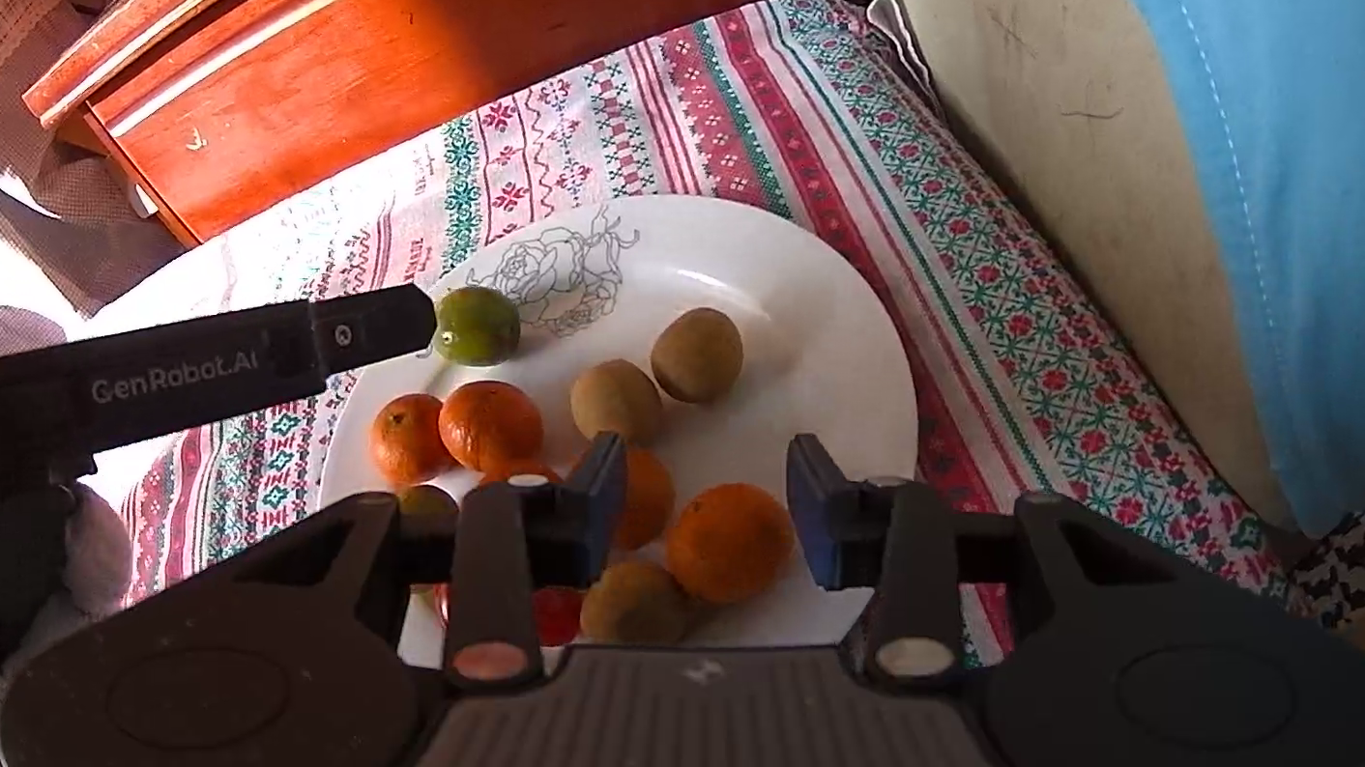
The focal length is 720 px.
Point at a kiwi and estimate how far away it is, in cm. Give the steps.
Location: (698, 356)
Edges: (665, 391), (734, 323)
Size in pixels = sqrt((734 - 665)^2 + (391 - 323)^2) = 97 px
Actual size: about 2.9 cm
Depth = focal length * actual size / size in pixels = 720 * 2.9 / 97 = 21.5 cm
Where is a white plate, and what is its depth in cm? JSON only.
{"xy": [595, 282], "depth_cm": 27.1}
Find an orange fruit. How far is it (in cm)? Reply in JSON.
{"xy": [730, 540], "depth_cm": 16.6}
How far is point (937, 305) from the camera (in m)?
0.219
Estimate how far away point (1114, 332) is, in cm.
19.6
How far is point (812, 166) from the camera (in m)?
0.282
